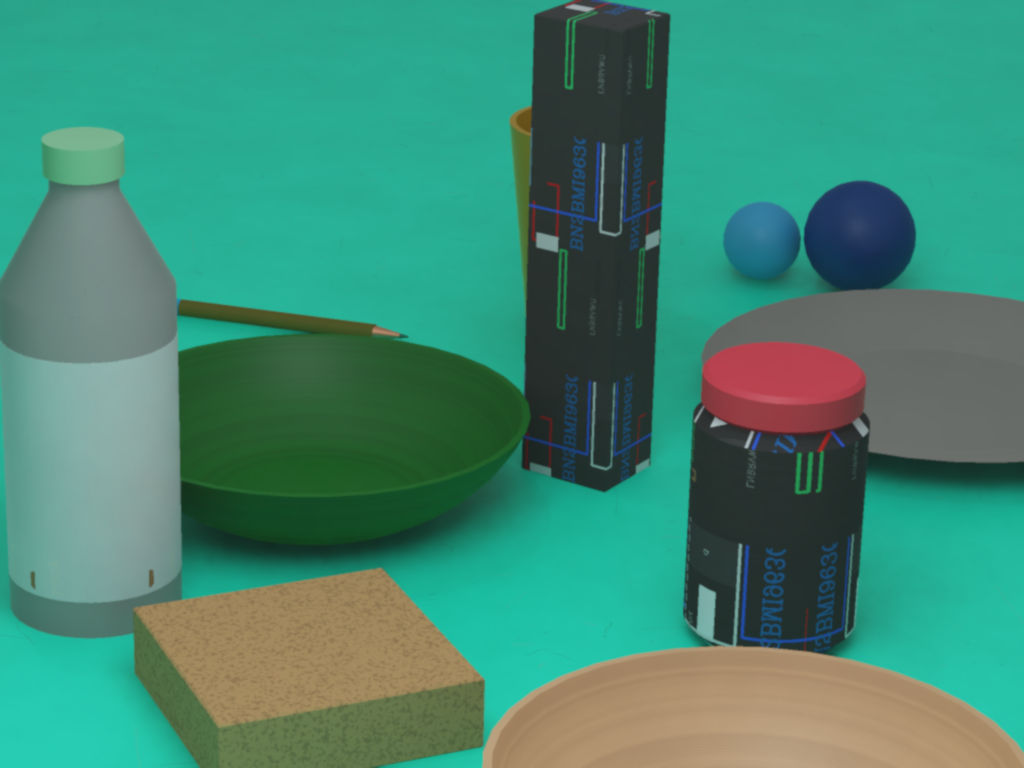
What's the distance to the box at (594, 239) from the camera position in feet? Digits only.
4.0

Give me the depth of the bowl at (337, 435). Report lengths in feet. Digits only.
4.2

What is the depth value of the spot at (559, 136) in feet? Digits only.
4.0

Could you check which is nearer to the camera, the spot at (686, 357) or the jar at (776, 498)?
jar at (776, 498)

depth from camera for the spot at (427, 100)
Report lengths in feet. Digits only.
6.0

